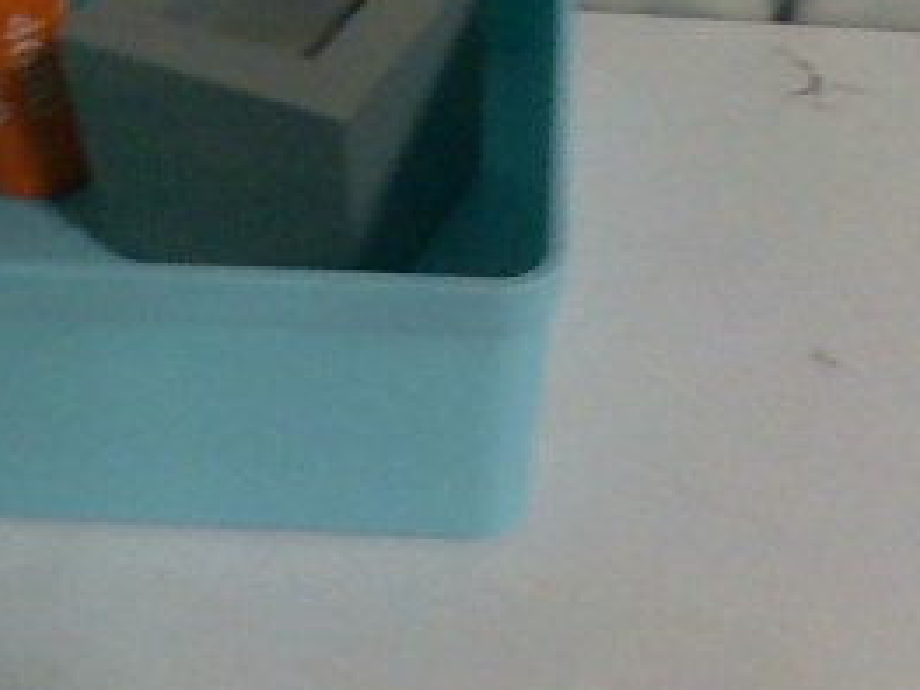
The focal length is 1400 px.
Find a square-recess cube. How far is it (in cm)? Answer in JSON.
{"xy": [278, 71], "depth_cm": 36.3}
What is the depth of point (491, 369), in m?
0.31
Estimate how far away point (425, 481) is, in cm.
35.2
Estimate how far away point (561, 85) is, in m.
0.33
